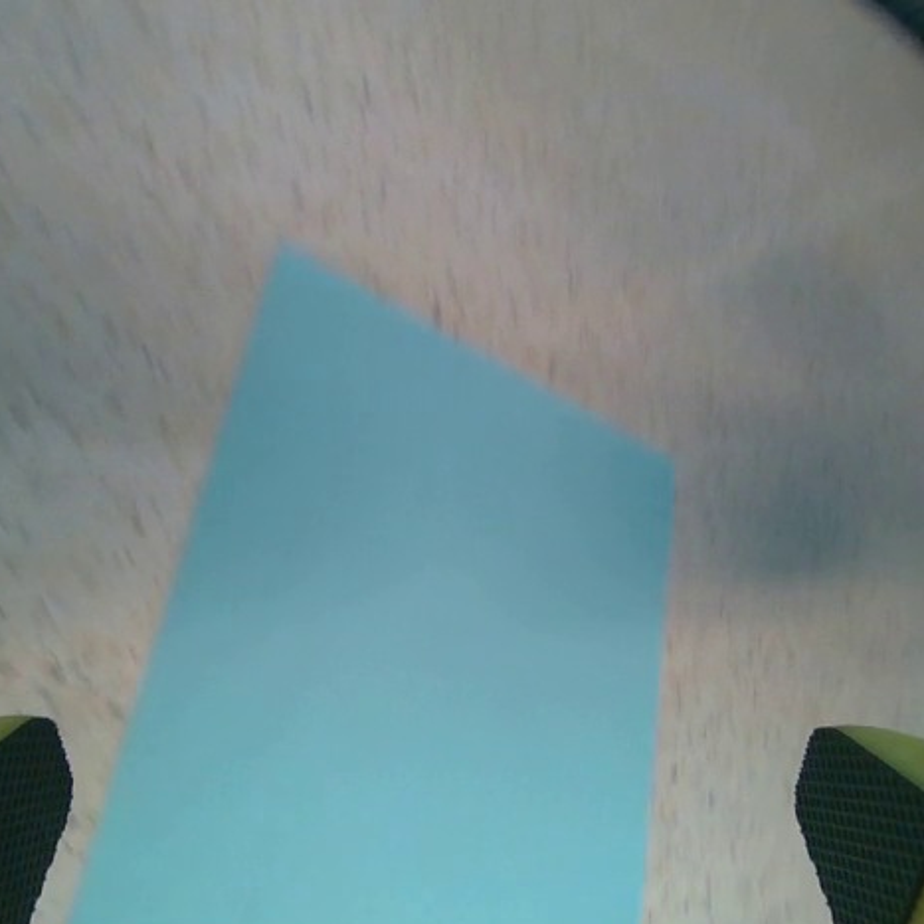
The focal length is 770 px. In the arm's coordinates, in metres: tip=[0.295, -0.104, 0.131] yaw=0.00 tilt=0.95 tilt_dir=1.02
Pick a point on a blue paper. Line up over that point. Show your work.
Blue paper: at (388, 750)
Where the gripper would land: (142, 729)
Error right in the picture ≈ 0.071 m
Error up in the picture ≈ -0.006 m
Picture right, in the arm's axes = (cos(yaw), sin(yaw)) = (cos(0.00), sin(0.00)) = (1.000, 0.000)
Picture up, in the arm's axes = (-sin(yaw), cos(yaw)) = (0.000, 1.000)
Move = error right * picture right + error up * picture up = 0.071 * (1.000, 0.000) + (-0.006) * (0.000, 1.000) = (0.071, -0.006) m
Target = tip + move = (0.295, -0.104) + (0.071, -0.006) = (0.366, -0.110) m
Length of the move = sqrt(0.071^2 + (-0.006)^2) = 0.071 m
Lined up before moving (within 0.02 m)? 0.071 >= 0.02, so no
